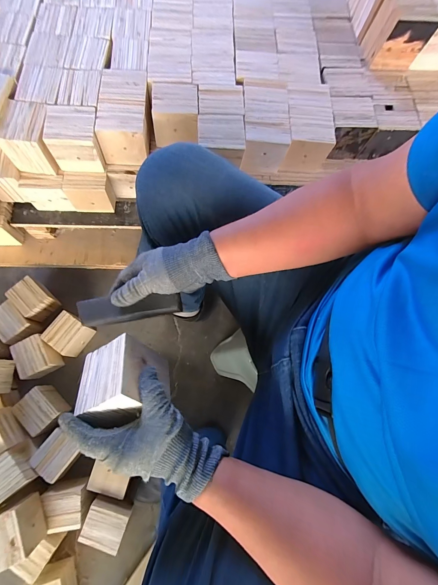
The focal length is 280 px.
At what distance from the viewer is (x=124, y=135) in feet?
1.759

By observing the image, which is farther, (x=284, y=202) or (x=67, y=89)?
(x=67, y=89)

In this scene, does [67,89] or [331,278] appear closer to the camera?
[331,278]

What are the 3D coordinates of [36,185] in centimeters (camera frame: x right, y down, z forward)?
(-39.4, -22.9, 57.6)

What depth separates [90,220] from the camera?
664 millimetres

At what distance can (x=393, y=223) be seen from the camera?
31.4 cm

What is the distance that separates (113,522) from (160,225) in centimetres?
66.3

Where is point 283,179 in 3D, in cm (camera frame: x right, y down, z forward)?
(14.2, -25.6, 64.8)

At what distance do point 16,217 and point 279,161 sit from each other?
2.055 ft

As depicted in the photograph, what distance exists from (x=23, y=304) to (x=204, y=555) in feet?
2.315

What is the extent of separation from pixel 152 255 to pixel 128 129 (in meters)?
0.312

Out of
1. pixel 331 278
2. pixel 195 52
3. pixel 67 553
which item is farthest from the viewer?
pixel 67 553

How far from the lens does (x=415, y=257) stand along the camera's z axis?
0.254m

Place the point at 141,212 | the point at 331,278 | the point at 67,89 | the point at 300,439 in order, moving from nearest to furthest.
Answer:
the point at 300,439
the point at 331,278
the point at 141,212
the point at 67,89

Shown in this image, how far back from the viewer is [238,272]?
1.295ft

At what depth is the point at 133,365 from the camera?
13.70 inches

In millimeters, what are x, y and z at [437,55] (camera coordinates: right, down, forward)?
(457, -501, 628)

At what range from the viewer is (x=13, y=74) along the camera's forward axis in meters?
0.524

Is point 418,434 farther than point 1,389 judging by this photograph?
No

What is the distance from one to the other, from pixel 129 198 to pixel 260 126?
0.340 metres

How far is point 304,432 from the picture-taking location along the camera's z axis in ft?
1.142

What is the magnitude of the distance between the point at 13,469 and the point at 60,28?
93.5 centimetres

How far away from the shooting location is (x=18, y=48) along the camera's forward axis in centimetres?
54.5
